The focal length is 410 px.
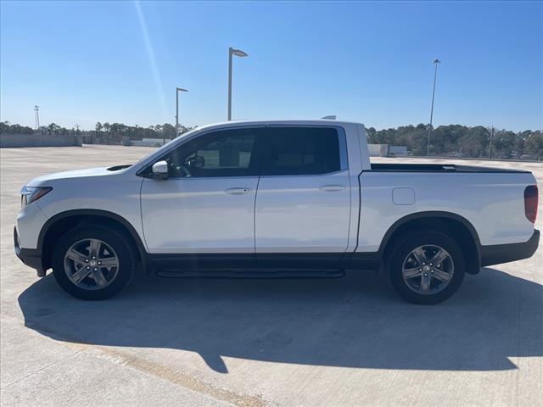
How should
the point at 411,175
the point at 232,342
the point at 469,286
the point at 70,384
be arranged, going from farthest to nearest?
1. the point at 469,286
2. the point at 411,175
3. the point at 232,342
4. the point at 70,384

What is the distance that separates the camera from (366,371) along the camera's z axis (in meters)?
3.16

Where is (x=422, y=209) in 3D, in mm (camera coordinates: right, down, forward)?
(1526, 64, 4188)

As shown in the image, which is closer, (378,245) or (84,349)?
(84,349)

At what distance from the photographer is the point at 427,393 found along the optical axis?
9.46 ft

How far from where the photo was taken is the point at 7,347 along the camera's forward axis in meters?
3.46

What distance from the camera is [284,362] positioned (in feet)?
10.7

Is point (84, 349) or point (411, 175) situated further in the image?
point (411, 175)

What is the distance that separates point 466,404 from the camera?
2770 mm

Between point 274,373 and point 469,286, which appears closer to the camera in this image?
point 274,373

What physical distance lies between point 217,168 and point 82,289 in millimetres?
1925

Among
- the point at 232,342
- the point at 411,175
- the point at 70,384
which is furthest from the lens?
the point at 411,175

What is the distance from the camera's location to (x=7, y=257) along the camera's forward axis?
19.2 ft

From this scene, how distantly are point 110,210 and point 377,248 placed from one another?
2.77 metres

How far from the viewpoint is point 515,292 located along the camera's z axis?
4.81 meters

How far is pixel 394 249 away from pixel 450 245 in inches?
22.2

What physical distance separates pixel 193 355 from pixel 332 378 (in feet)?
3.67

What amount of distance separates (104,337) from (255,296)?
162 centimetres

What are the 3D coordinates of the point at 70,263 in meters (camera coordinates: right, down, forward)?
(-2.13, 0.63, 4.38)

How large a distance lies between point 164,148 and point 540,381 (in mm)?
3825

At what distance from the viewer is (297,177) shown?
4.20 meters

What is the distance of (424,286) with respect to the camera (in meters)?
4.37

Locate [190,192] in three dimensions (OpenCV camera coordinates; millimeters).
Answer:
(-825, -117, 4211)
